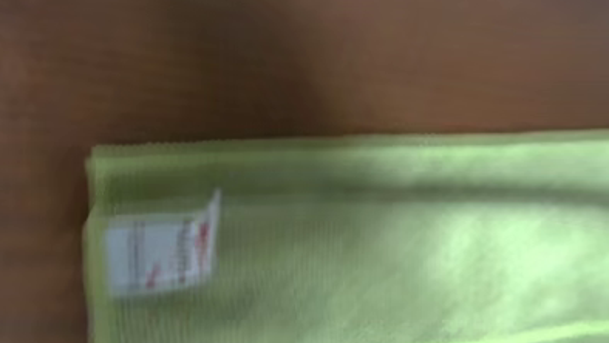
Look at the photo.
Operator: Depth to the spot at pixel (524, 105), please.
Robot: The estimated depth of the spot at pixel (524, 105) from the camera is 9 inches.
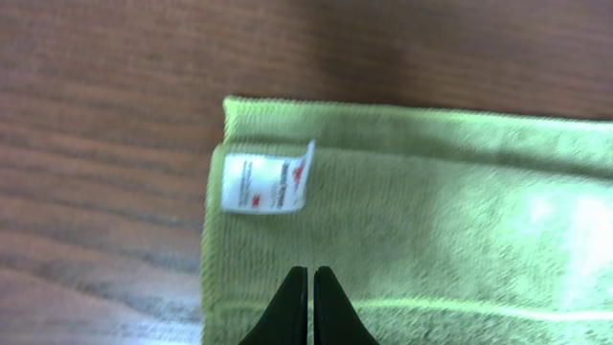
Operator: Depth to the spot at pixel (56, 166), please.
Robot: The estimated depth of the spot at pixel (56, 166) from the camera is 5 inches.
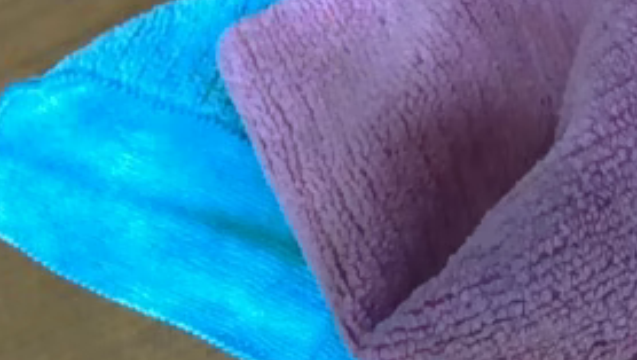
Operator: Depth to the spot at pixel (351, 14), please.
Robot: The estimated depth of the spot at pixel (351, 14) from the camera is 9 inches.
